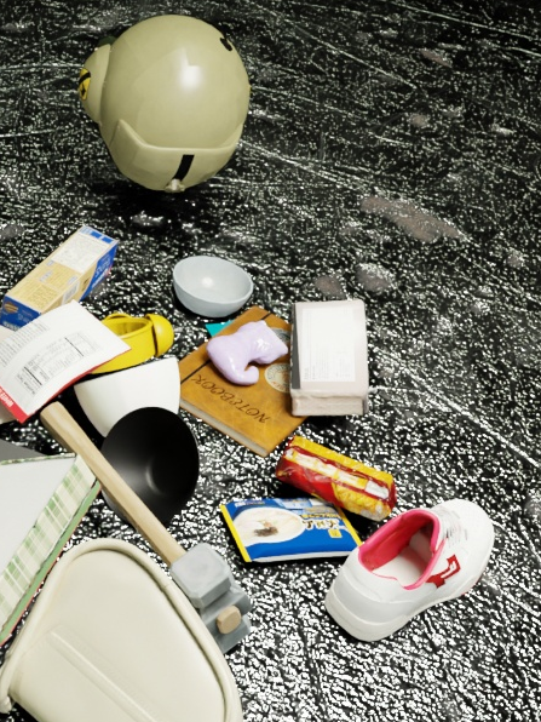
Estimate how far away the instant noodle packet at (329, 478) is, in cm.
120.8
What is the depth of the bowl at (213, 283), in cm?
146.1
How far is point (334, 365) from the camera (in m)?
1.312
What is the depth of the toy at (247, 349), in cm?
134.8
